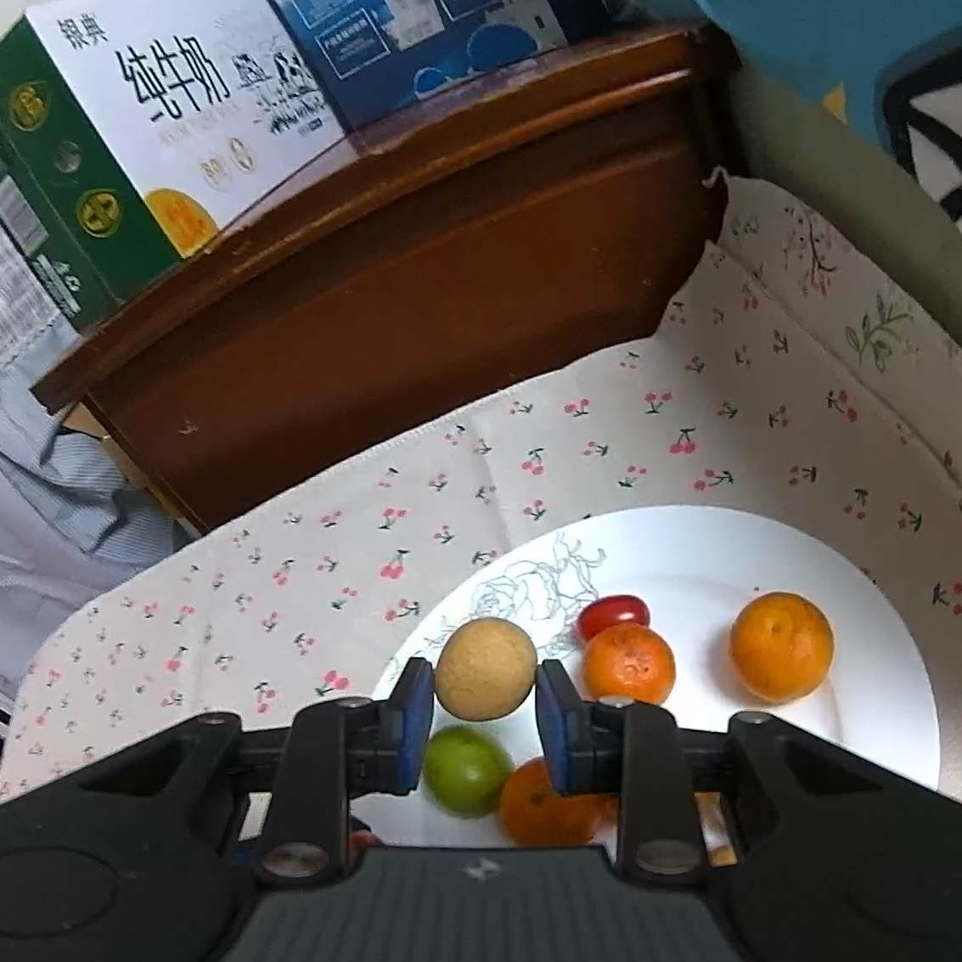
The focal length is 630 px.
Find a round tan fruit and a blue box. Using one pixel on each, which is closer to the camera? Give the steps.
Round tan fruit: pixel (486, 670), depth ~ 14.3 cm
Blue box: pixel (422, 14), depth ~ 38.4 cm
Depths: 14.3 < 38.4
Answer: round tan fruit
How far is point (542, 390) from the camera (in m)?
0.346
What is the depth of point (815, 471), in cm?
23.5
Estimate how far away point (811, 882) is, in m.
0.048
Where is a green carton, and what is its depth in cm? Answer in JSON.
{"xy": [91, 141], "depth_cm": 25.0}
